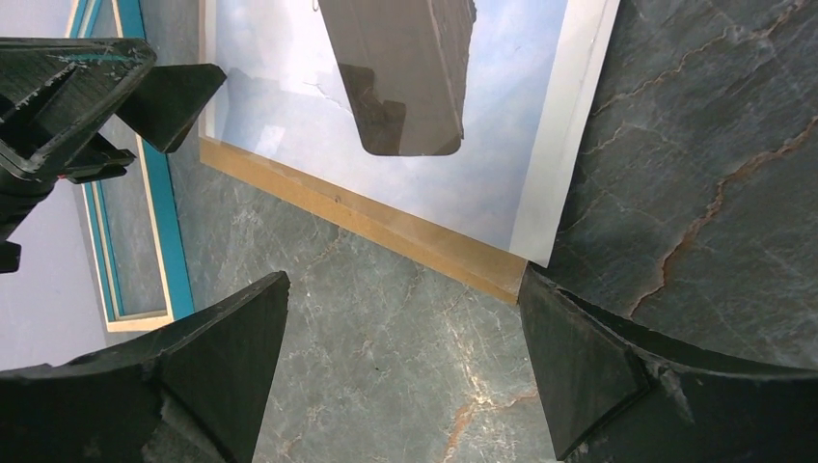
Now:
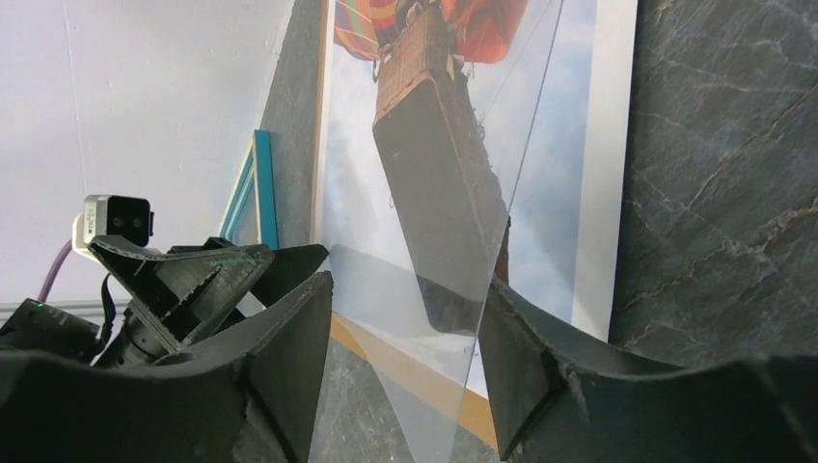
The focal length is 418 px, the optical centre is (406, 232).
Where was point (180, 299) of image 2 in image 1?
[17, 103]
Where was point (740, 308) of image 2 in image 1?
[724, 100]
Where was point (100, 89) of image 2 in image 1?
out of view
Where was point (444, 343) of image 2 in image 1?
[381, 167]
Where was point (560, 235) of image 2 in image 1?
[537, 31]
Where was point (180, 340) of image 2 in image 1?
[27, 158]
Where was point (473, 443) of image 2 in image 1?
[404, 268]
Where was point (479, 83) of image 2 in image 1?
out of view
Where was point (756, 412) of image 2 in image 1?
on the gripper
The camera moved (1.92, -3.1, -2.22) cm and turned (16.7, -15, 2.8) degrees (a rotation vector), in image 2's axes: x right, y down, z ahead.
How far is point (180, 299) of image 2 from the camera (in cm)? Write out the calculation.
Match in image 1: (17, 103)
Lens distortion: small
Corrected for the turn = (17, 103) rotated by (-16.7, 15, -2.8) degrees = (191, 253)
Shift in y = 253 - 299 = -46 px
Pixels from centre = 253 - 232 = 21 px
Depth = (focal length · move down - pixels from centre · move ahead) / shift = (418 · (-3.1) - 21 · (-2.22)) / (-46) = (-1295.8 - (-46.62)) / (-46) = -1249.18 / (-46) = 27.2 cm
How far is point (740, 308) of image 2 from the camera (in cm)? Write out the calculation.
Match in image 1: (724, 100)
Lens distortion: small
Corrected for the turn = (724, 100) rotated by (-16.7, 15, -2.8) degrees = (908, 187)
Shift in x = 908 - 740 = 168 px
Pixels from centre = 908 - 406 = 502 px
Depth = (focal length · move right - pixels from centre · move ahead) / shift = (418 · 1.92 - 502 · (-2.22)) / 168 = (802.56 - (-1114.44)) / 168 = 1917 / 168 = 11.4 cm
